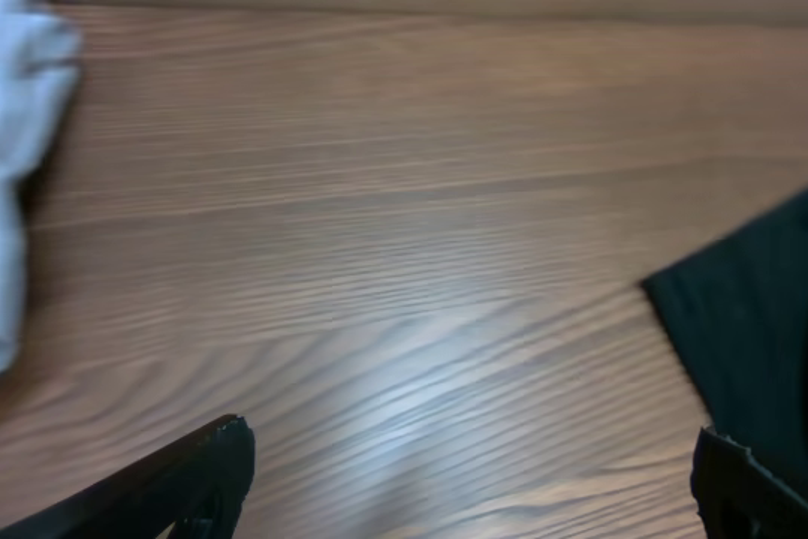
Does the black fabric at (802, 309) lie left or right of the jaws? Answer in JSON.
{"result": "right"}
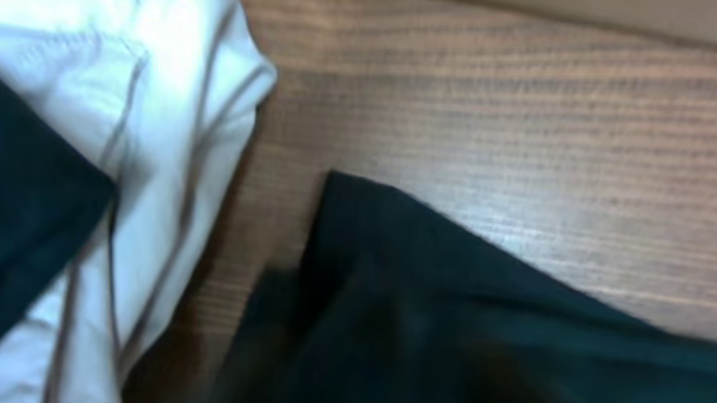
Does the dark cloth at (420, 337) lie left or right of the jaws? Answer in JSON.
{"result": "right"}
